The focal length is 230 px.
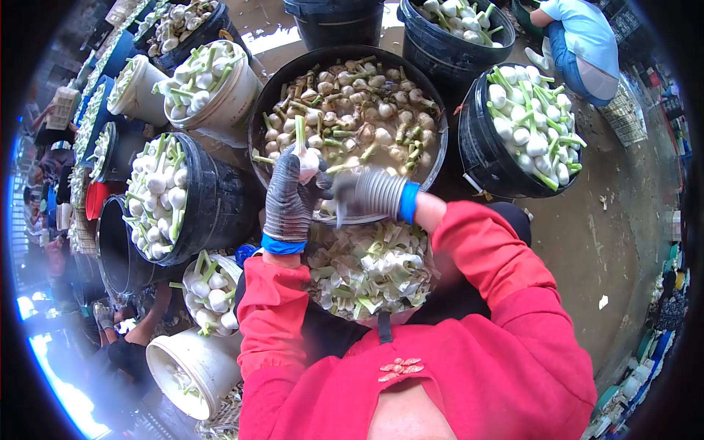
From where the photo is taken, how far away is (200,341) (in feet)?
1.858

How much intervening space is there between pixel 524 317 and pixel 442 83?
2.456ft

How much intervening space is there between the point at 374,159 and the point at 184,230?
545 millimetres

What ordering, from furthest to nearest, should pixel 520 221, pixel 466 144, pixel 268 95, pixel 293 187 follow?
pixel 268 95
pixel 466 144
pixel 520 221
pixel 293 187

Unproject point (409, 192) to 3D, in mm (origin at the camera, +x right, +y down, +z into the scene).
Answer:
(78, -35, 309)

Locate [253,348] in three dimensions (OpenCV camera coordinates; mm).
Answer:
(-145, 187, 263)

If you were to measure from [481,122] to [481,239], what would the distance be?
306 millimetres

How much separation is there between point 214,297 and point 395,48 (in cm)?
118.3

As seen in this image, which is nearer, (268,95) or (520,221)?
(520,221)

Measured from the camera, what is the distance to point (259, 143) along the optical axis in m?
0.655

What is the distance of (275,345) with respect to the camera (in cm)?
27.3

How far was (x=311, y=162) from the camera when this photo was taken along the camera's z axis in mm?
287

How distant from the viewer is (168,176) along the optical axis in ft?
1.376

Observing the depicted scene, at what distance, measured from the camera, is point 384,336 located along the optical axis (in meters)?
0.361

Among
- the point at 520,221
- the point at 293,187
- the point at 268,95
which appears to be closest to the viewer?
the point at 293,187

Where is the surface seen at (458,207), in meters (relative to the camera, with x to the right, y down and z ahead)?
(0.145, -0.014, 0.291)

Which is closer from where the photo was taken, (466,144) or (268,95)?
(466,144)

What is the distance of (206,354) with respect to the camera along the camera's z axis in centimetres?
52.1

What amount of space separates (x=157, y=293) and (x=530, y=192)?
5.454ft

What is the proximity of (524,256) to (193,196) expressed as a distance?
2.053 ft

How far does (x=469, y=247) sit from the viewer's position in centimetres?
28.3

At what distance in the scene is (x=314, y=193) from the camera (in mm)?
336
